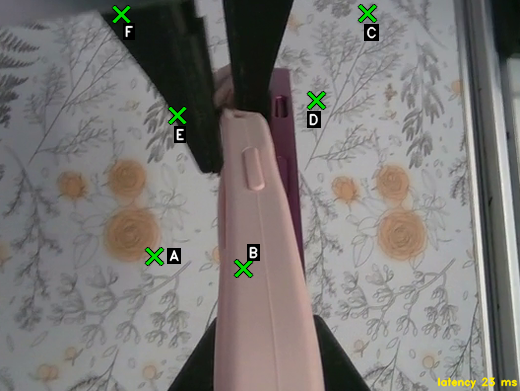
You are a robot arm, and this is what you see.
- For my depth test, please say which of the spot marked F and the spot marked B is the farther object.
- the spot marked F
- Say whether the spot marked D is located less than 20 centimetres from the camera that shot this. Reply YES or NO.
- NO
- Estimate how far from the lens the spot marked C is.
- 35.5 centimetres
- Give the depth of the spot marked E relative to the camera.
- 11.9 centimetres
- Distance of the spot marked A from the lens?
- 30.7 centimetres
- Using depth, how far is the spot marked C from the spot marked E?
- 29.3 centimetres
